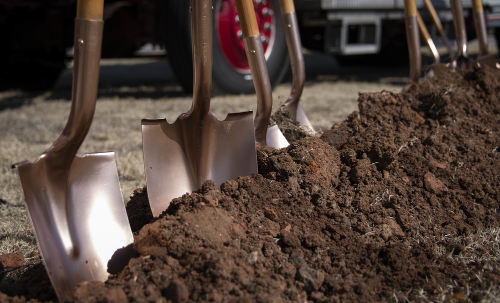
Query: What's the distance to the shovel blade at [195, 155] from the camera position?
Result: 1.44 m
